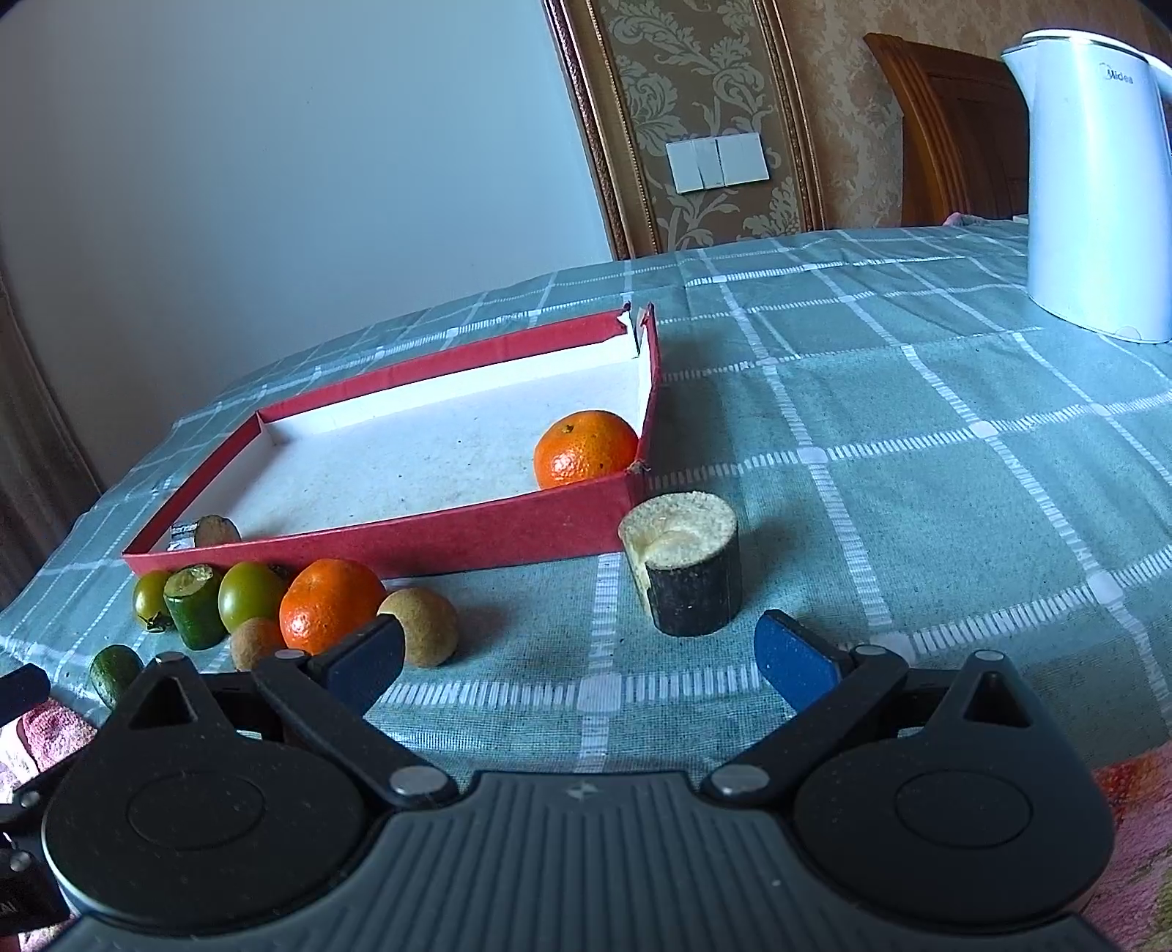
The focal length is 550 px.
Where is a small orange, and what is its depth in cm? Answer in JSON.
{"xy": [587, 444], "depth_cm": 20.2}
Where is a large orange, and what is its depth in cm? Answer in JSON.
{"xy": [335, 596], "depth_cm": 17.3}
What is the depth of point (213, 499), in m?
0.326
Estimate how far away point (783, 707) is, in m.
0.132
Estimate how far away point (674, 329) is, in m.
0.382
